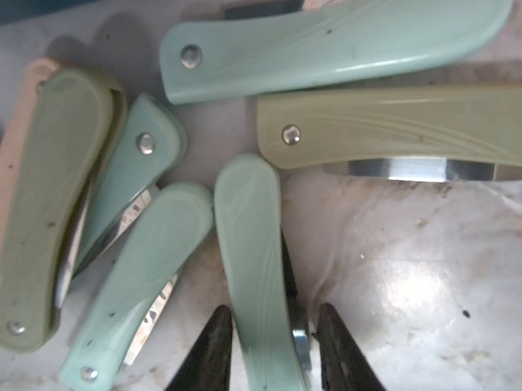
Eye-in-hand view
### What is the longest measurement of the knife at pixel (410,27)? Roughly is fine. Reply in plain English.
Best guess, 94 millimetres.

